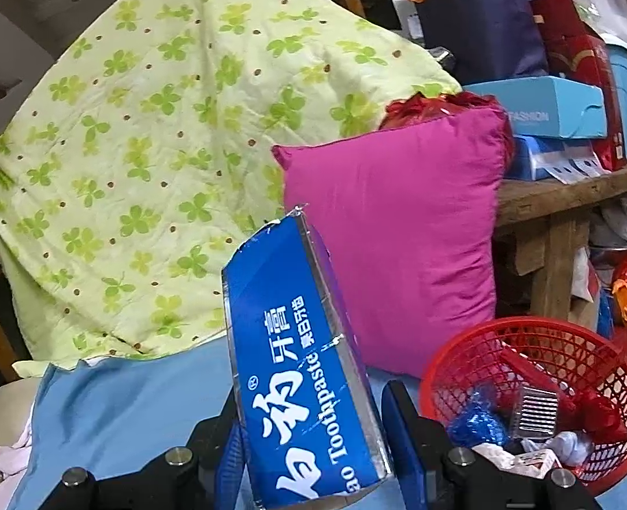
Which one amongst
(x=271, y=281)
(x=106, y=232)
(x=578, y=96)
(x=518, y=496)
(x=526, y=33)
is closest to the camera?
(x=518, y=496)

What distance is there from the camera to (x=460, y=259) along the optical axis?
0.38 m

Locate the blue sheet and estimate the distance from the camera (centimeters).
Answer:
(131,422), 57.3 centimeters

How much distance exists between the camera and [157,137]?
989 millimetres

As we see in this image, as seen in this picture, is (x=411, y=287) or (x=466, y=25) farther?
(x=466, y=25)

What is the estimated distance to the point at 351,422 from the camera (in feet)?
0.23

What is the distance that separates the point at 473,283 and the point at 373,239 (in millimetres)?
137

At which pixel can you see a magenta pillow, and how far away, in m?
(397, 231), 0.420 m

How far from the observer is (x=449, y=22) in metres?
0.60

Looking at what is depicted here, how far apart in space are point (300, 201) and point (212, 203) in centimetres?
57.9

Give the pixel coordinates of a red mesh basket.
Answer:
[599,364]

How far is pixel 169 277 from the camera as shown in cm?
98.3

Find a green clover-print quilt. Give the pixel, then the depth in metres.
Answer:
(177, 144), 1.009 metres

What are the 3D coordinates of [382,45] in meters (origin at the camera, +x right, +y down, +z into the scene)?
(0.148, -0.464, 0.671)

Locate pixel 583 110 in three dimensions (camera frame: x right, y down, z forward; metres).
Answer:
(0.497, -0.289, 0.476)

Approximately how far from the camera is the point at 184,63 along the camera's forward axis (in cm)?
97.7

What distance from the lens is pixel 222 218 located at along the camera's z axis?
104.3cm

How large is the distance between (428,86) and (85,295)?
1.00 metres

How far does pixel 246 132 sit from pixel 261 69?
0.16 metres

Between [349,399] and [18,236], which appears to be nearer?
[349,399]

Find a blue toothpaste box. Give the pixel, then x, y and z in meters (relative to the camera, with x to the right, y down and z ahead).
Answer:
[301, 376], at (-0.003, 0.028, 0.080)

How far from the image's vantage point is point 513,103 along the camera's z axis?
0.54m
